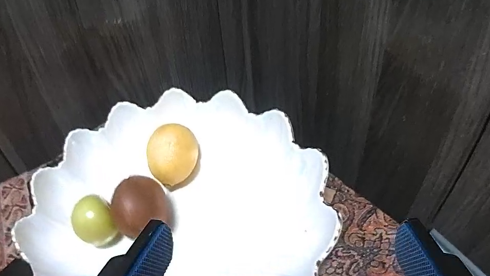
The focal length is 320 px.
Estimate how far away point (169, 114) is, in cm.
32.5
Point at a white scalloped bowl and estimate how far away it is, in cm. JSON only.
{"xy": [258, 274], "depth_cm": 24.4}
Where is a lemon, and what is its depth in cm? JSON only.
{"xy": [172, 154], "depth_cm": 29.1}
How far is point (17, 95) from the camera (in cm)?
31.7
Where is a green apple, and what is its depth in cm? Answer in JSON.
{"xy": [92, 220], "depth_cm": 23.4}
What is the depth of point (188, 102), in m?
0.33
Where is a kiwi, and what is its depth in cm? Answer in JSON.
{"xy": [139, 205], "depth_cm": 23.8}
